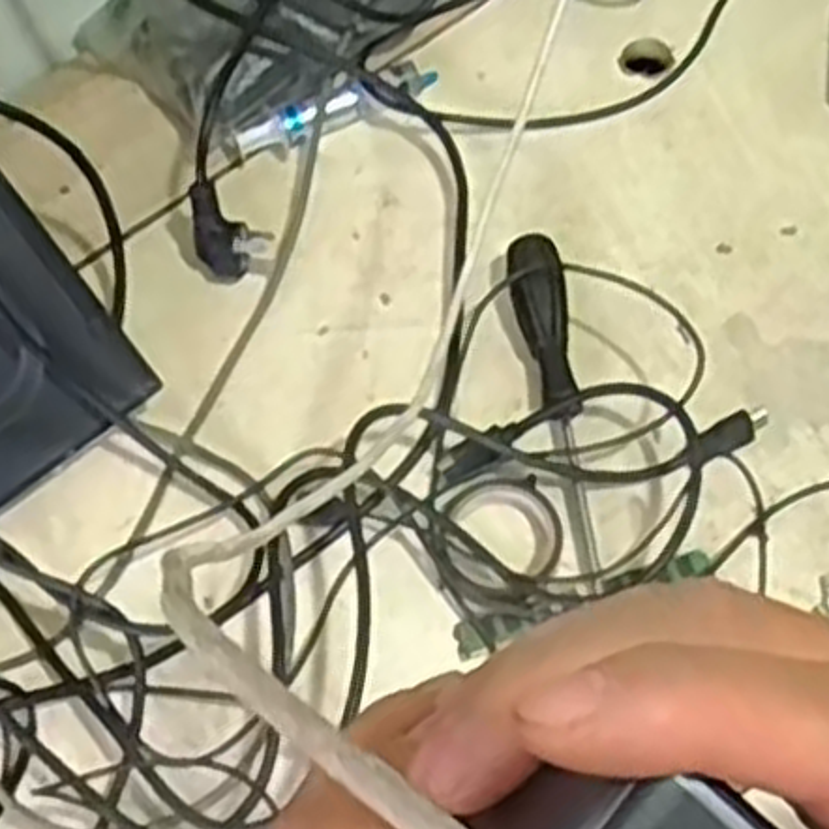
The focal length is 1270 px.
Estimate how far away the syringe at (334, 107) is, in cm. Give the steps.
Opposite edges: (224, 150), (433, 70)
Real size: about 13.1 cm
Apparent size = sqrt((433 - 224)^2 + (150 - 70)^2) = 224 px
Depth = focal length * real size / apparent size = 1270 * 13.1 / 224 = 74.3 cm
